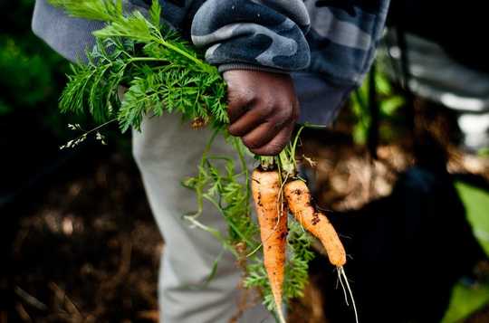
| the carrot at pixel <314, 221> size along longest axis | 10 cm |
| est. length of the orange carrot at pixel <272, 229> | 16 cm |
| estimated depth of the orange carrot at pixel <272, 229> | 78 cm |
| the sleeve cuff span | 6 cm |
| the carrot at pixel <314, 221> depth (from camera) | 76 cm |
